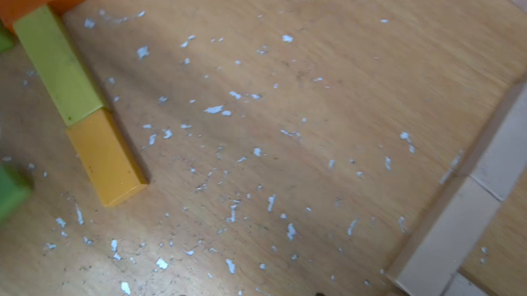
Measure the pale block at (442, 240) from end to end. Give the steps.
True span ≈ 8.9 cm
Opposite edges: (407, 293), (479, 185)
Span in pixels = √((479 - 407)² + (293 - 185)²) = 130 px
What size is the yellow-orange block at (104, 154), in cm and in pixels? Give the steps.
True span ≈ 6.2 cm
Opposite edges: (85, 118), (128, 198)
Span in pixels = √((128 - 85)² + (198 - 118)²) = 91 px
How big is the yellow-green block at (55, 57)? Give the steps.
True span ≈ 9.0 cm
Opposite edges: (30, 13), (87, 115)
Span in pixels = √((87 - 30)² + (115 - 13)²) = 117 px
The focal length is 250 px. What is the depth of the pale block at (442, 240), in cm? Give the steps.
Distance = focal length · true span / span in pixels = 250 · 8.9 / 130 = 17.1 cm
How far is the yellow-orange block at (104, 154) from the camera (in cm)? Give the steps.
Distance = focal length · true span / span in pixels = 250 · 6.2 / 91 = 17.0 cm
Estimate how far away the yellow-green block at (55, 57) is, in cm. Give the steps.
Distance = focal length · true span / span in pixels = 250 · 9.0 / 117 = 19.2 cm
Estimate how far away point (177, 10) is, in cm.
20.5
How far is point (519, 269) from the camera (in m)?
0.184
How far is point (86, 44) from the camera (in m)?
0.201
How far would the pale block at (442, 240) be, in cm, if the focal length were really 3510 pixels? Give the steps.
Distance = focal length · true span / span in pixels = 3510 · 8.9 / 130 = 240.3 cm
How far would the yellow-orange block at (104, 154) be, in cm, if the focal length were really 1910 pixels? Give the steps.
Distance = focal length · true span / span in pixels = 1910 · 6.2 / 91 = 130.1 cm
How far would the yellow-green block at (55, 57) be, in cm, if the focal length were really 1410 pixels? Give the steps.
Distance = focal length · true span / span in pixels = 1410 · 9.0 / 117 = 108.5 cm
